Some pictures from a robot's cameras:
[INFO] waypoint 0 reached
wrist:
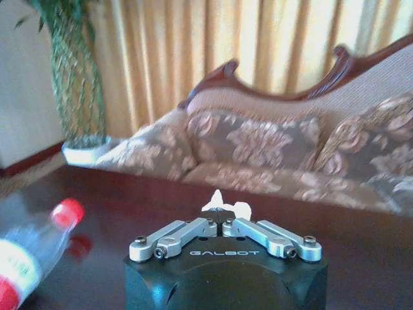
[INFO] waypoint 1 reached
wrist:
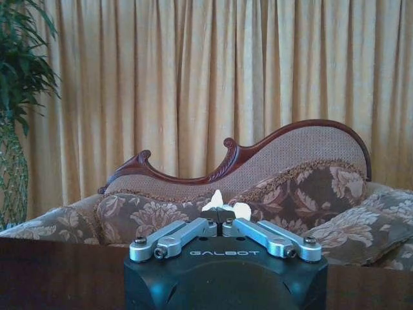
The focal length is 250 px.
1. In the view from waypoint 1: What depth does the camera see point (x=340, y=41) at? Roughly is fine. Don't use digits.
six feet
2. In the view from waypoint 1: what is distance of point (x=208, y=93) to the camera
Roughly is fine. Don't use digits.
seven feet
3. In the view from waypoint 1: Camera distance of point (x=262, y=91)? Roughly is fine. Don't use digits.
seven feet
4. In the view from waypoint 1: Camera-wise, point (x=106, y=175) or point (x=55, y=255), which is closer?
point (x=55, y=255)
